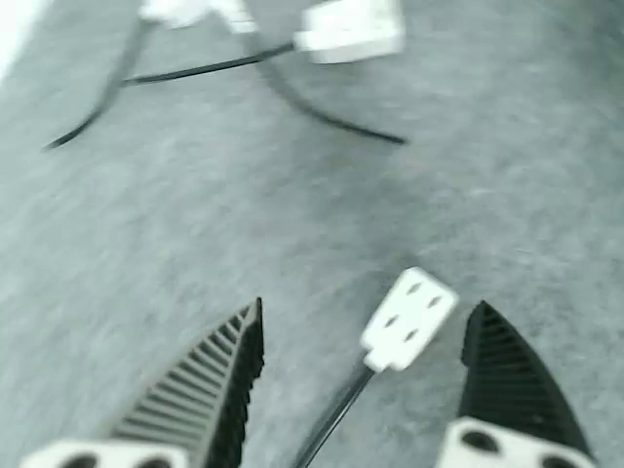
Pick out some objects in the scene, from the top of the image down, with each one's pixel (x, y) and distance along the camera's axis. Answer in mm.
white connector with black cable: [332, 31], 262 mm
black cable: [256, 58], 297 mm
black cable: [128, 59], 329 mm
black cable: [272, 75], 294 mm
white connector with black cable: [417, 305], 234 mm
black cable: [332, 416], 257 mm

